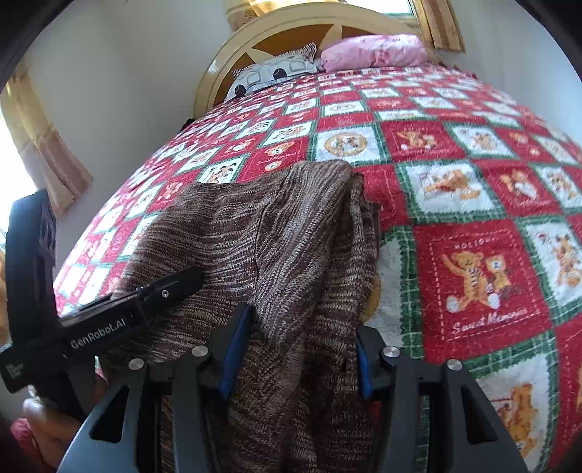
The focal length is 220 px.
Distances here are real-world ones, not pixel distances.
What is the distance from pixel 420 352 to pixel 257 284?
0.290 feet

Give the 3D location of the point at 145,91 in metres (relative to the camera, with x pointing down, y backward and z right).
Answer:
(-1.460, -1.319, -1.354)

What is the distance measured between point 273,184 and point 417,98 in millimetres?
411

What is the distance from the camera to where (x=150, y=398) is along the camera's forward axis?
50 millimetres

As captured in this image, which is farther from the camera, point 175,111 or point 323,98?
point 175,111

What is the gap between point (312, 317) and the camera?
0.093 meters

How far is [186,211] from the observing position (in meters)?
0.174

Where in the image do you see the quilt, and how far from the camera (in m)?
[473, 181], 0.147 m

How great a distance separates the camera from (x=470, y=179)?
14.9 centimetres

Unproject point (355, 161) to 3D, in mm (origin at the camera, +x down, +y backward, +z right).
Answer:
(-94, -215, 65)

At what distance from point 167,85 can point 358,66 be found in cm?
158.5

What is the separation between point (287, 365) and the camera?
0.083m

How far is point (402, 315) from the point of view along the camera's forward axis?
100 millimetres

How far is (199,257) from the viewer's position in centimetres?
15.1

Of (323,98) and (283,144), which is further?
(323,98)

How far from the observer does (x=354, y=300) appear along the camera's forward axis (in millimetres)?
95

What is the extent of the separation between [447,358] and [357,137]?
25.4 cm

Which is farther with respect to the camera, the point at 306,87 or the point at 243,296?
the point at 306,87
